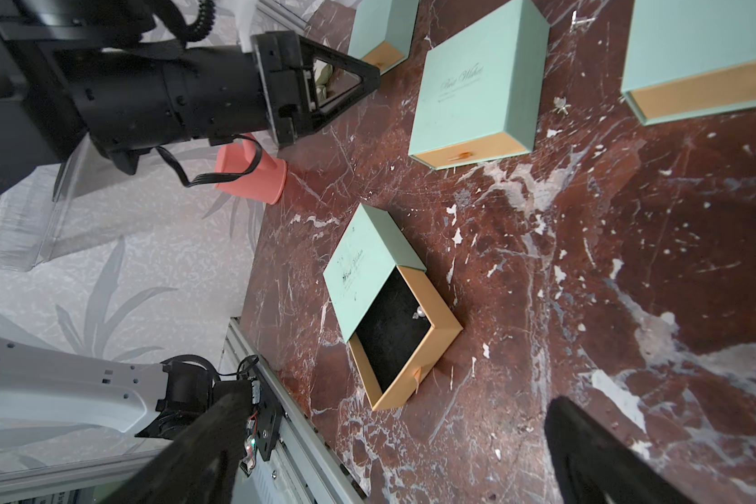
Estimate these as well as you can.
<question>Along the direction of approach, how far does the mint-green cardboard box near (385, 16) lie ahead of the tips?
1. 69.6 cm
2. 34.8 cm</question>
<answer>2</answer>
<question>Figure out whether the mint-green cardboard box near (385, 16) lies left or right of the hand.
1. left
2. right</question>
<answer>1</answer>
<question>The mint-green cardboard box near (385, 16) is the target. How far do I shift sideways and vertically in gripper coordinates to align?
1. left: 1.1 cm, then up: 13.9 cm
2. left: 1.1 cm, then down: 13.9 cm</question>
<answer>1</answer>
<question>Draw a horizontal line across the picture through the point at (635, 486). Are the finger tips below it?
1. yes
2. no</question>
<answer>2</answer>
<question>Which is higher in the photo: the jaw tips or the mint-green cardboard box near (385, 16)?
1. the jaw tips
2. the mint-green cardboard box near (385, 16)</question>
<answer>2</answer>
